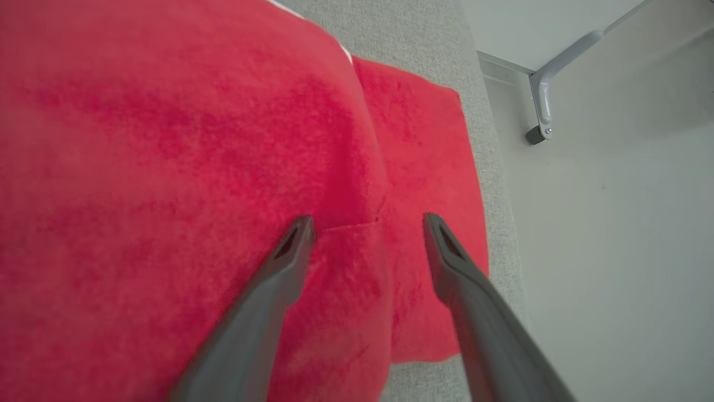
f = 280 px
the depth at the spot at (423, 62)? It's roughly 21.4 centimetres from the lens.
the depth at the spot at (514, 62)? It's roughly 76.4 centimetres from the lens.
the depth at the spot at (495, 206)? It's roughly 19.6 centimetres from the lens.
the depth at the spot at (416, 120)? It's roughly 16.4 centimetres from the lens.
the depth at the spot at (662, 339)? It's roughly 61.0 centimetres from the lens.
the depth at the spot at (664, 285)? It's roughly 63.9 centimetres from the lens.
